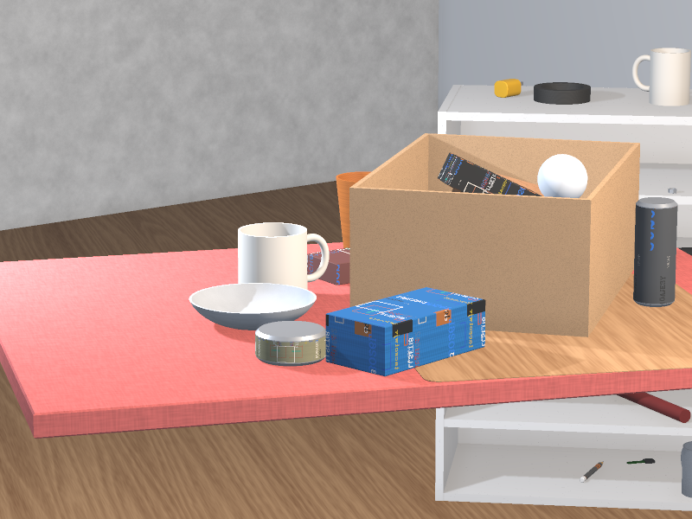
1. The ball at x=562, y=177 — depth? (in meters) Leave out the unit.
3.17
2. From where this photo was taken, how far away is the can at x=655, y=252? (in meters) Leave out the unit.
3.04
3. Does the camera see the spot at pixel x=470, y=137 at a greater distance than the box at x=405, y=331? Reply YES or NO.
YES
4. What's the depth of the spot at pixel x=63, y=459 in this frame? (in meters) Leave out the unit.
4.49
